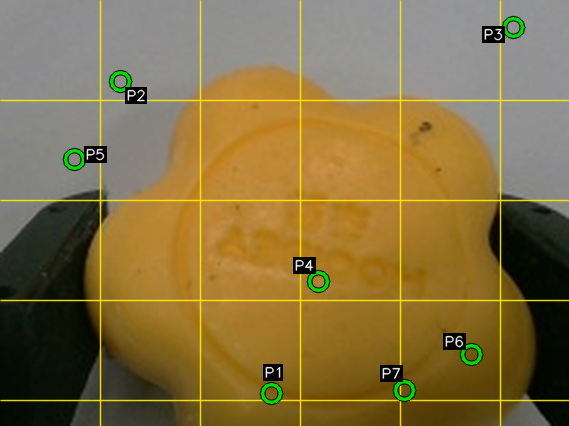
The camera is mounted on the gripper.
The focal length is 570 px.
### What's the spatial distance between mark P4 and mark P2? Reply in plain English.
About 2.9 in apart.

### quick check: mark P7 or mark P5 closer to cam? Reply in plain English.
Pretty sure it's mark P7.

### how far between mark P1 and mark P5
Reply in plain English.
Estimated: 2.8 in.

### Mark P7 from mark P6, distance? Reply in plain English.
About 0.4 in.

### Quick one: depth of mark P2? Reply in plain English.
Close to 4.7 in.

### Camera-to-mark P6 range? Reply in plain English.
Estimated at 2.8 in.

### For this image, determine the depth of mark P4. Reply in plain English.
About 2.7 in from the camera.

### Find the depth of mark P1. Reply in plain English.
Roughly 2.6 in.

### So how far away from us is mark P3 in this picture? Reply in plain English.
About 5.2 in.

